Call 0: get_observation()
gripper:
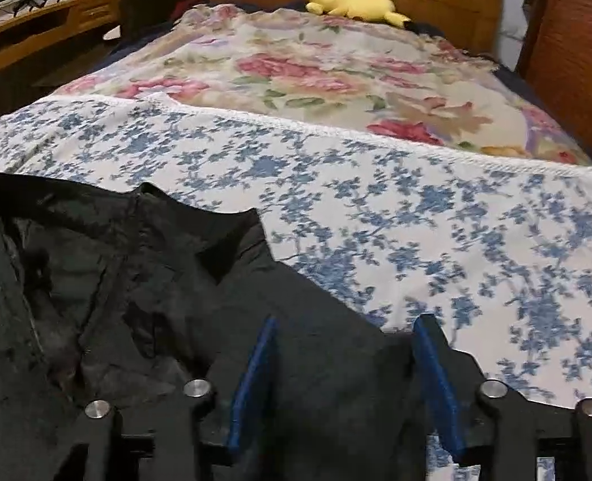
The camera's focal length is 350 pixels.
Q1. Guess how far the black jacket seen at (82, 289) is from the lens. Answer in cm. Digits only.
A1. 23.1

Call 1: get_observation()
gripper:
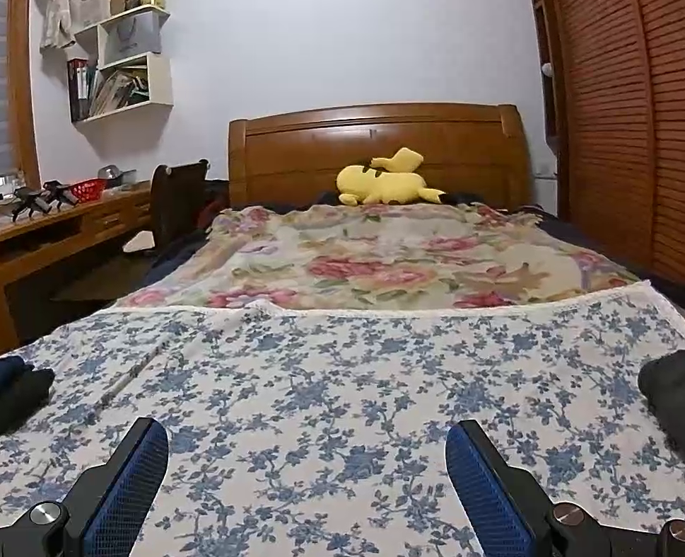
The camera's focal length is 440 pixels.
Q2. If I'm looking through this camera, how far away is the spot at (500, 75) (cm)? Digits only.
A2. 180.8

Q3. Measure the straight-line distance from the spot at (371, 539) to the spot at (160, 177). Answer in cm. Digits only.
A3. 139.1

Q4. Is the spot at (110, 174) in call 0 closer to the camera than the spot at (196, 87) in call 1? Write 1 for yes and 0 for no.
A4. 1

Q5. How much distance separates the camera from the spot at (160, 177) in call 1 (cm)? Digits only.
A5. 140.1

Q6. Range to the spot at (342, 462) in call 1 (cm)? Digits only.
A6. 41.1

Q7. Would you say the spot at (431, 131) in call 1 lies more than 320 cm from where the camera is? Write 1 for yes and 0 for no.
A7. 0

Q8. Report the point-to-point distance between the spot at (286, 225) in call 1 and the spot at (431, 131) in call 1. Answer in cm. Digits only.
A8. 79.2

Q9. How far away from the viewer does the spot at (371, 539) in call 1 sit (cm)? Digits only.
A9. 30.9

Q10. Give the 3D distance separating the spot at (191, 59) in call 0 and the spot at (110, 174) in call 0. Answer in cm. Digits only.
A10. 54.5

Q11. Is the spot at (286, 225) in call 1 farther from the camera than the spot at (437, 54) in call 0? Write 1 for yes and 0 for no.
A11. 1

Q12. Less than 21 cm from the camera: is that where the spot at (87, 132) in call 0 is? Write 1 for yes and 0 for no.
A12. 0

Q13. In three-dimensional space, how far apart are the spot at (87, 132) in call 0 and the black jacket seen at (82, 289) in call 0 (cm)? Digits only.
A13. 34.7

